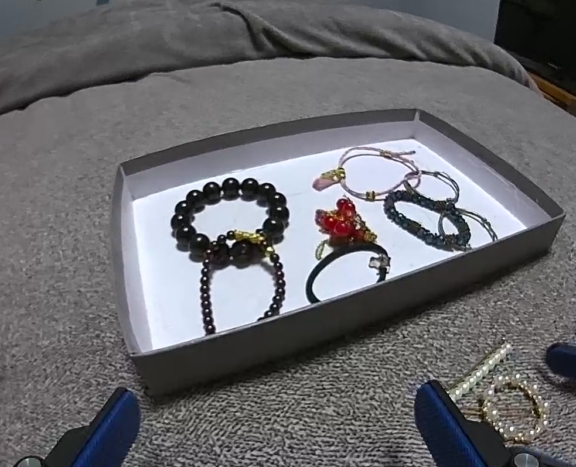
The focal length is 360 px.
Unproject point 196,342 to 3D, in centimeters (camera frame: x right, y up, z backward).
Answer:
(-3.6, -4.1, -13.1)

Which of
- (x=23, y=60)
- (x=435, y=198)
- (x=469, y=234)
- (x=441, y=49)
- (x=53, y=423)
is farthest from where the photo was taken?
(x=441, y=49)

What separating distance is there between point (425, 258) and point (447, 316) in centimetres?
4.8

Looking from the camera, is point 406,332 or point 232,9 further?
point 232,9

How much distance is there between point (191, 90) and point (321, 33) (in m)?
0.324

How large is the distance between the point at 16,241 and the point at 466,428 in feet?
1.051

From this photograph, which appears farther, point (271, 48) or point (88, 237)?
point (271, 48)

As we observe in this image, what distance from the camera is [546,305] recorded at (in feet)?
0.605

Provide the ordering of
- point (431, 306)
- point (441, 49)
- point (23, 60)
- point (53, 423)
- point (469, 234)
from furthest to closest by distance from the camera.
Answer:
1. point (441, 49)
2. point (23, 60)
3. point (469, 234)
4. point (431, 306)
5. point (53, 423)

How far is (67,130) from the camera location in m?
0.418

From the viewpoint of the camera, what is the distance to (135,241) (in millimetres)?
235

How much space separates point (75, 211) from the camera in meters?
0.267

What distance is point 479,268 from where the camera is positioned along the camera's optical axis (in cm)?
19.0

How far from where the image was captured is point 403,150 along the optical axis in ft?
1.105

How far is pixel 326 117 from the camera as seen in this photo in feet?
1.030

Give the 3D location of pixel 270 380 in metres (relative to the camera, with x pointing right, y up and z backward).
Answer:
(-0.008, -0.067, -0.155)

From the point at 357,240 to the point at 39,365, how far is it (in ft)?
0.674

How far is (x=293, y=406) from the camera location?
0.470 ft

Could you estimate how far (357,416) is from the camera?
138mm

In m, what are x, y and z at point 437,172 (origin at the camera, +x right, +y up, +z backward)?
(0.131, 0.058, -0.298)

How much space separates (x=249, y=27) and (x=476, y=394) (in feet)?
2.290

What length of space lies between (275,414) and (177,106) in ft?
1.377

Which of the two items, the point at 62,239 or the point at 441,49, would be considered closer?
the point at 62,239
